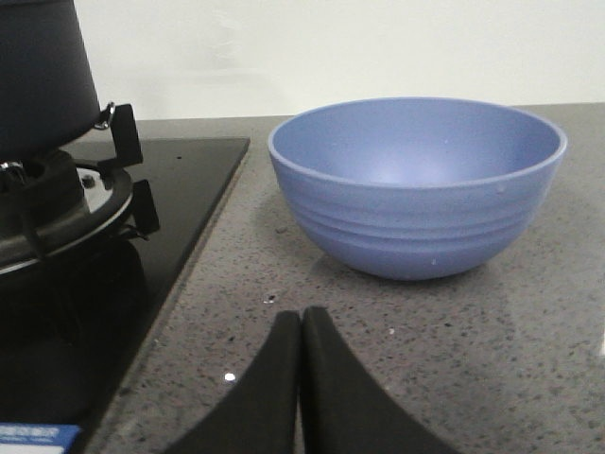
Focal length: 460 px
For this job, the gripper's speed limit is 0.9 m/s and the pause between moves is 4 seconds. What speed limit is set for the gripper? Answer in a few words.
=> 0.9 m/s
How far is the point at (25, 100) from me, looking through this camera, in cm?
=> 26cm
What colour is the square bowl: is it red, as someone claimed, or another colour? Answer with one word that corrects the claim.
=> Blue
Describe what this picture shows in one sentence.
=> A blue bowl sits on a speckled countertop beside a black stove with a dark pot on it, with a dark pointed gripper part at the bottom edge.
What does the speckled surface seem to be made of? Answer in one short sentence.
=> It seems to be made of granite or a similar speckled stone.
